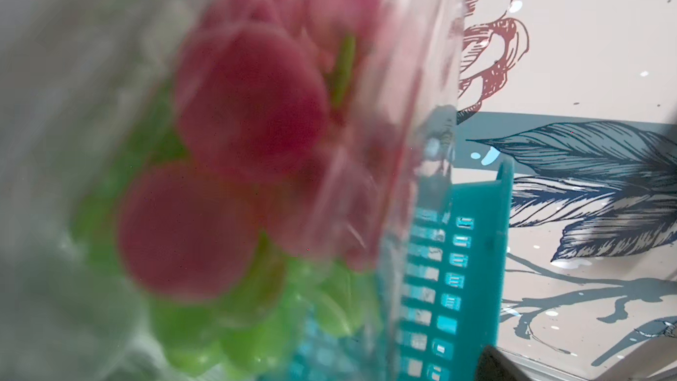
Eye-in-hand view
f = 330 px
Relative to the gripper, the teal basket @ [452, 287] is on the right.
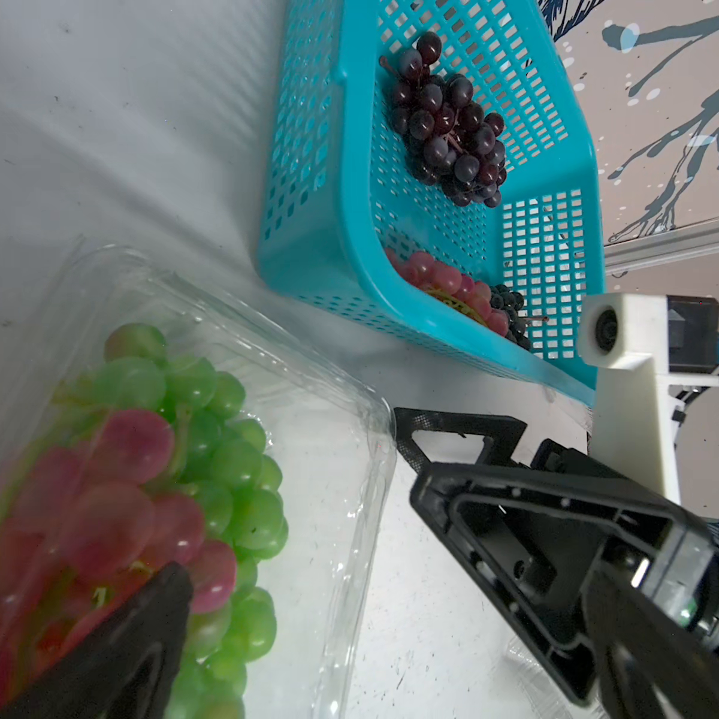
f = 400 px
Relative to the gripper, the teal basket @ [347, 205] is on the left.
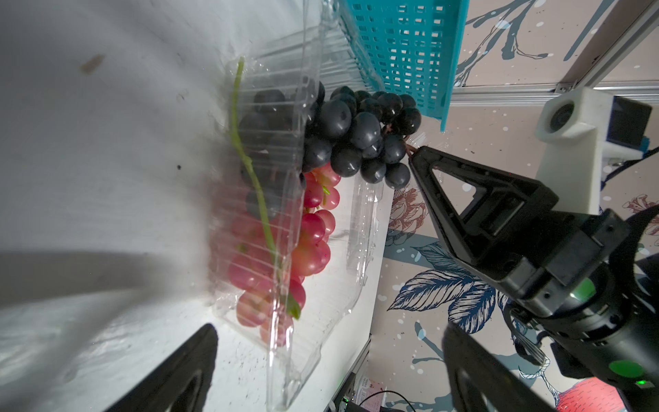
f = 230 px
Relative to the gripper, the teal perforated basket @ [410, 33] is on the right.
